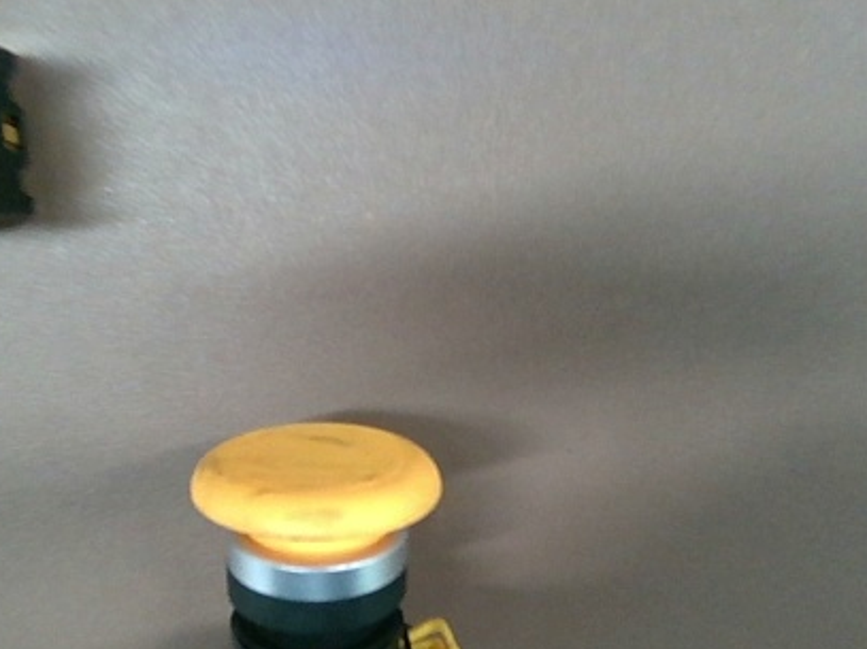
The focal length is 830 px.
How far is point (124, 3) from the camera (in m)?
0.149
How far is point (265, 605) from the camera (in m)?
0.123
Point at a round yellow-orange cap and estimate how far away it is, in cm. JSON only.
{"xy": [318, 492], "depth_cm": 11.7}
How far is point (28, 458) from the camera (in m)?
0.171
